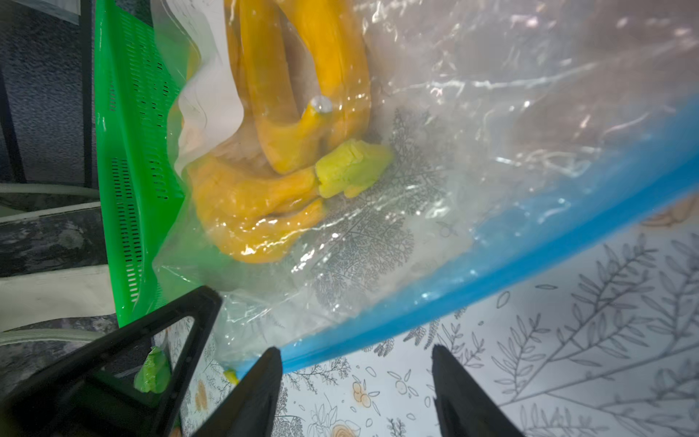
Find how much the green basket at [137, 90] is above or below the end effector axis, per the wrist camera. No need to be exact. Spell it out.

Up by three inches

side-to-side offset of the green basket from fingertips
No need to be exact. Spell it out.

Left by nine inches

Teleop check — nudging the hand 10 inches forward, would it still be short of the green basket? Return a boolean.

False

